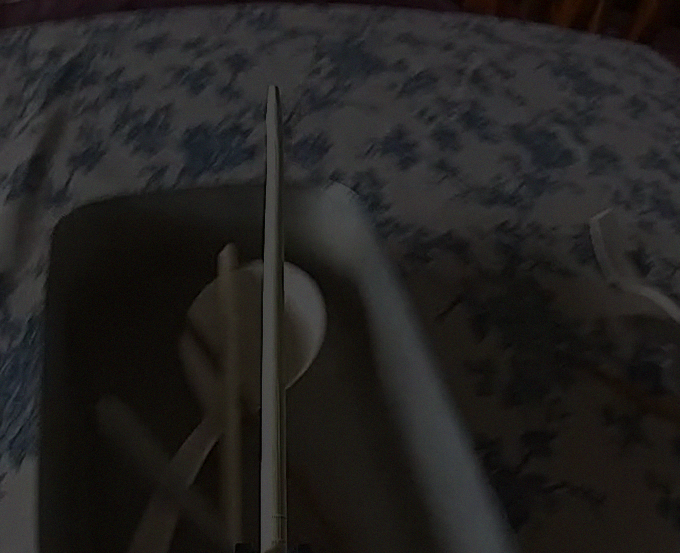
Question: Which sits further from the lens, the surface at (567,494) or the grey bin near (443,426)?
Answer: The surface at (567,494).

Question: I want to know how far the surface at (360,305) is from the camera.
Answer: 10.3 inches.

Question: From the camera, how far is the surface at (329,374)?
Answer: 10.2 inches.

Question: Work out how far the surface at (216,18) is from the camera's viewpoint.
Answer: 22.5 inches.

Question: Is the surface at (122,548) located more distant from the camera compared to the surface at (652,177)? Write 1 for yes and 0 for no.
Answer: 0

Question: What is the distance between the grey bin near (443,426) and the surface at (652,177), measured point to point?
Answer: 14.0 inches.

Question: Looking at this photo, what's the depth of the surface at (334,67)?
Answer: 19.7 inches.

